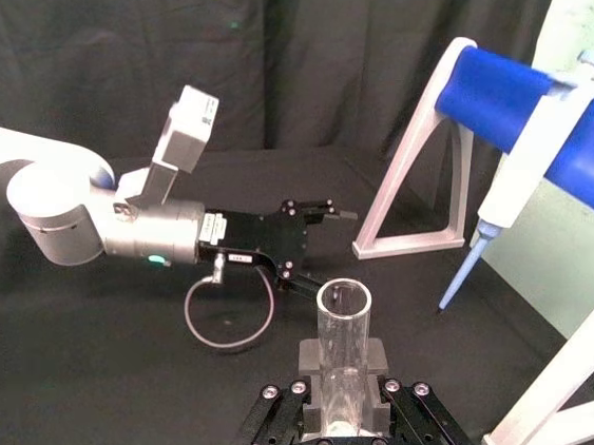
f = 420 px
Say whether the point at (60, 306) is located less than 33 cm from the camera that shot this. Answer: no
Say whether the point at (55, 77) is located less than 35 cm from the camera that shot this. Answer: no
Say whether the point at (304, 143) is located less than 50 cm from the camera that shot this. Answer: no
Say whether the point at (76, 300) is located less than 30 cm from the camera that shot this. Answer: no
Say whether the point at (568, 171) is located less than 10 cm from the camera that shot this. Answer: no
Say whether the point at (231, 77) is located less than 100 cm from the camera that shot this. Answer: yes
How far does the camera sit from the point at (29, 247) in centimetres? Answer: 51.9
